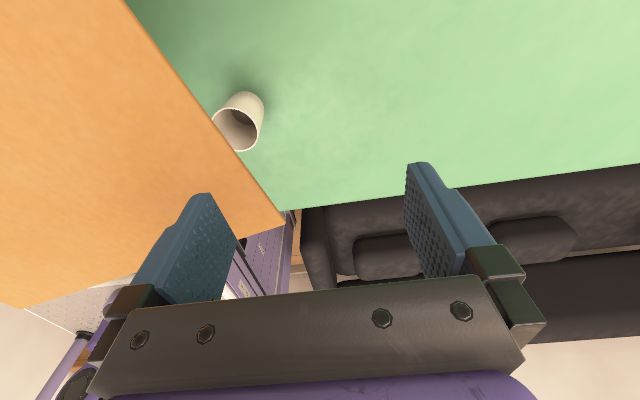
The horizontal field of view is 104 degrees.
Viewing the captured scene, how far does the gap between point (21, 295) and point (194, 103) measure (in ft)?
1.109

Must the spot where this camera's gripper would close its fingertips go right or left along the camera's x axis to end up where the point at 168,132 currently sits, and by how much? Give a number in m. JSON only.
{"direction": "left", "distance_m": 0.092}

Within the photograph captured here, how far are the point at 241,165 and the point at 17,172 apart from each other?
15.8 cm

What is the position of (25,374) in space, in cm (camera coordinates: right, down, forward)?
(-132.1, 78.3, 112.2)

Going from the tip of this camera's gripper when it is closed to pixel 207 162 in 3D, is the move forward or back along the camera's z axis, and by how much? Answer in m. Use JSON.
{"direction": "forward", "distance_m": 0.043}

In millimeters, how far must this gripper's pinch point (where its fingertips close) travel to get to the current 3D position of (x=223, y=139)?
80

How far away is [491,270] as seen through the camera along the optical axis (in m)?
0.068

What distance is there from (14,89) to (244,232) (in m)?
0.161

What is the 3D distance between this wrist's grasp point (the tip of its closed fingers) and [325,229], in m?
1.171

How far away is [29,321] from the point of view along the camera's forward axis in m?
1.160

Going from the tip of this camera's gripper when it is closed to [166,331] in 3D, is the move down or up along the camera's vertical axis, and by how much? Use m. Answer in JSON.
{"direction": "down", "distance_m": 0.030}

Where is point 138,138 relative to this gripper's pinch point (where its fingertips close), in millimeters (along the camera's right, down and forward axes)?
(-113, -43, 30)

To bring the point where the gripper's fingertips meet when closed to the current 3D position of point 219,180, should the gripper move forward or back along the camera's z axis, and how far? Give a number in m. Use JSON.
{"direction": "forward", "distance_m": 0.053}

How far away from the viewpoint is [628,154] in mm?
507

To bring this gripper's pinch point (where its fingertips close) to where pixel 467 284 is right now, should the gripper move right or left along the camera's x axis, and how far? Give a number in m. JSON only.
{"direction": "right", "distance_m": 0.040}

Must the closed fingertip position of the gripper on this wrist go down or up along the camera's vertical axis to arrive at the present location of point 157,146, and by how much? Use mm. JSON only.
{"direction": "up", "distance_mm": 39}

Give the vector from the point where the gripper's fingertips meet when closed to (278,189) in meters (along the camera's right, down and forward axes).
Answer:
(-0.087, -0.027, 0.419)

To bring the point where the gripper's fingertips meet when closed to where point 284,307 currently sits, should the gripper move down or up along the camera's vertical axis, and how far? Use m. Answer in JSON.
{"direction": "down", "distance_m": 0.024}

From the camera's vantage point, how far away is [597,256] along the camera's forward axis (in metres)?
1.435

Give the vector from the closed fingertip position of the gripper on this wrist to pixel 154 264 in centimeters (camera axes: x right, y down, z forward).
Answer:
(-5.6, 2.0, -4.0)
